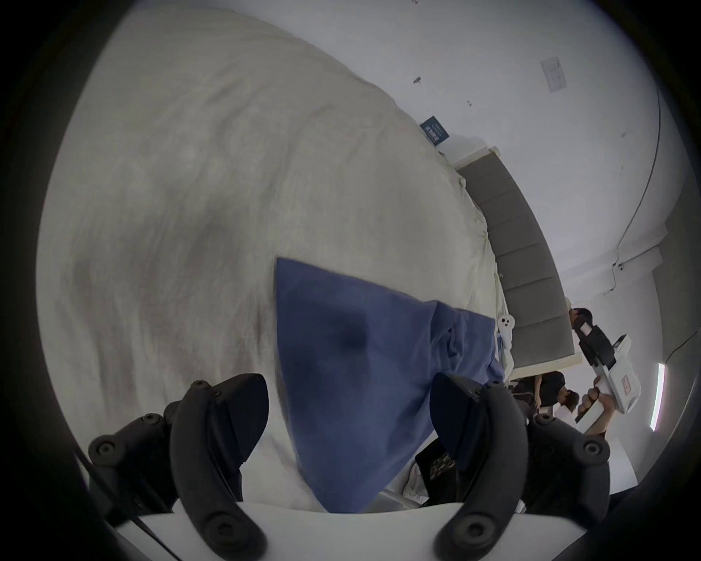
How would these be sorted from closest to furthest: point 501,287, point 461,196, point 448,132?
1. point 501,287
2. point 461,196
3. point 448,132

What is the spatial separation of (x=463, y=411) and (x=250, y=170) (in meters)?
0.210

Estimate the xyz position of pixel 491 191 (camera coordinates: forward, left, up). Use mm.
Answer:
(846, -724, 465)

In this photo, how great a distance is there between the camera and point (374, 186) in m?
0.270

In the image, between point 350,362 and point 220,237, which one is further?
point 350,362

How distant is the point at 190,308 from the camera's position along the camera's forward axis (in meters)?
0.093

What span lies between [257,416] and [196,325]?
5.9 cm

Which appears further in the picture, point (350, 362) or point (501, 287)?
point (501, 287)

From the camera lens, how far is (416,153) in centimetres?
50.4

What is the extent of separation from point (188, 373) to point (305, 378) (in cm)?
7.5

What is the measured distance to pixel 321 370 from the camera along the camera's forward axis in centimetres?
13.5

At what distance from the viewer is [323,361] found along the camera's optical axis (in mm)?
138

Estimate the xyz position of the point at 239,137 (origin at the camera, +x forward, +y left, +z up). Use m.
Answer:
(0.139, 0.100, 0.130)

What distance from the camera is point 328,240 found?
0.608 ft

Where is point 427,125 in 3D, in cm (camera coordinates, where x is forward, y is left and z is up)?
(86.2, -41.3, 84.1)

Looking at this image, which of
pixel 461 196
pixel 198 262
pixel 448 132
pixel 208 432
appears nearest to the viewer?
pixel 208 432

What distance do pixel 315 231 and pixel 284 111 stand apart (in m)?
0.168

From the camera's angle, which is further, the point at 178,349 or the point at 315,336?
the point at 315,336

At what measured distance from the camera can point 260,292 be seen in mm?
128

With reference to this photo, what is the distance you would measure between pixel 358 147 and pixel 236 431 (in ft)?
1.136

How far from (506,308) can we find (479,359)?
57.8cm

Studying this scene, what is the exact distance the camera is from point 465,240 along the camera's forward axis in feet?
1.804

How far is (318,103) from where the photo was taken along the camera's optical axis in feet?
0.789
